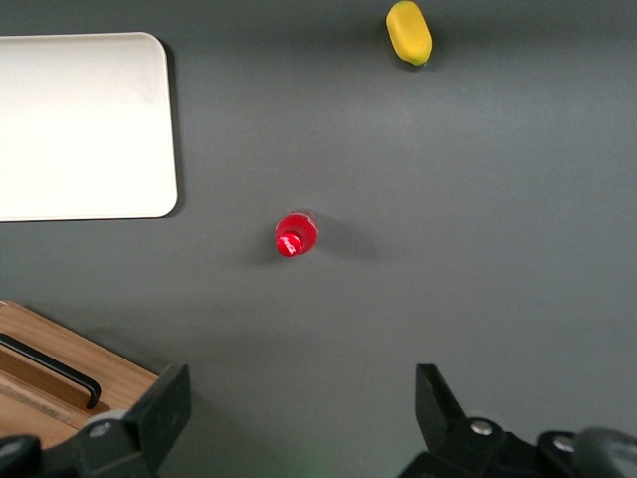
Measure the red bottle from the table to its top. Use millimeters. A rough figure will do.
176 mm

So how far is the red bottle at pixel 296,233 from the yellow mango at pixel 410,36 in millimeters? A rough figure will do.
302 mm

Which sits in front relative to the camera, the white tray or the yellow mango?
the yellow mango

